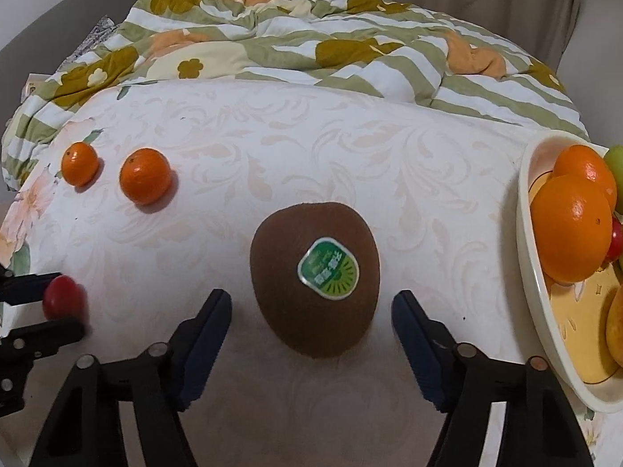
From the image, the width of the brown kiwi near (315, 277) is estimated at 0.048 metres.
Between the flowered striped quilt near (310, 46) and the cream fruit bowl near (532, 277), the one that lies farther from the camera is the flowered striped quilt.
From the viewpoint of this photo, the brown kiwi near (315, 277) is 0.090 metres away.
